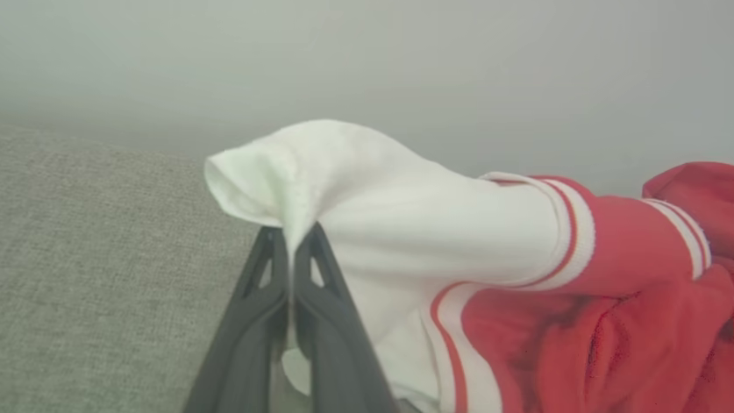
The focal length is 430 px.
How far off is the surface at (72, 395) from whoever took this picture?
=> Close to 11.6 cm.
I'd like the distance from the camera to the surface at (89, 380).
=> Around 12.1 cm.
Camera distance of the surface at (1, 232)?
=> Roughly 14.5 cm.
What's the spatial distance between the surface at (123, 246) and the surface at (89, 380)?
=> Straight line: 5.5 cm.
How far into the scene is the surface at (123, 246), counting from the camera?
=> Looks like 15.9 cm.
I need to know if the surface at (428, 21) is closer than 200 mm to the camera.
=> no
